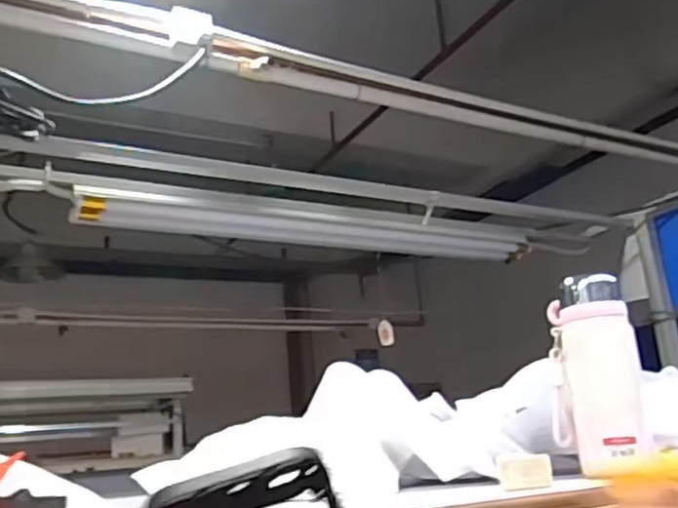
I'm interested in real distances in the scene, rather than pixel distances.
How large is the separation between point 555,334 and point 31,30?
4.375 feet

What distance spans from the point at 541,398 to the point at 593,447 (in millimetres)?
88

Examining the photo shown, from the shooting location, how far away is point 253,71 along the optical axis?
1.781m

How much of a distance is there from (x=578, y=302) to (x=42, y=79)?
1.347 m

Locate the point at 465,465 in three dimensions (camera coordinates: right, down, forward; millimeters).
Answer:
(139, 233, 754)

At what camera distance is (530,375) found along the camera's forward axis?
31.55 inches

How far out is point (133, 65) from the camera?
168.1 cm

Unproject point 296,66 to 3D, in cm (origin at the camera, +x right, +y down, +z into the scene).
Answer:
(-11.3, -49.5, 185.8)

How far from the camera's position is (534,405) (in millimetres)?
792

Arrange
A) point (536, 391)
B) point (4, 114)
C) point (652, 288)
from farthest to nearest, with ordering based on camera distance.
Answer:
point (652, 288), point (4, 114), point (536, 391)

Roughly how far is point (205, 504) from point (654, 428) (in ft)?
1.985

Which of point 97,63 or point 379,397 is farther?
point 97,63

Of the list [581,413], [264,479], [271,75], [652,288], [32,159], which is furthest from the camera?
[652,288]

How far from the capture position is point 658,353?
6.879ft

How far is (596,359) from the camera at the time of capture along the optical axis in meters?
0.728

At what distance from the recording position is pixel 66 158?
144.8cm

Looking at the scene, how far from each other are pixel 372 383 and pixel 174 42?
116.3 cm

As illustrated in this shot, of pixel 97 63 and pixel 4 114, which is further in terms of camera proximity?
pixel 97 63

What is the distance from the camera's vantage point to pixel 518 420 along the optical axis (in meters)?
0.823

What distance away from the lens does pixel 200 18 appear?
1.717 metres

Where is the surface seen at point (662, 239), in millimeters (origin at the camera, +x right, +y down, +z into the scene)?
(1097, -49, 2341)

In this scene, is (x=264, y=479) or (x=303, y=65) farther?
(x=303, y=65)

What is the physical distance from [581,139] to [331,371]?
6.865 feet
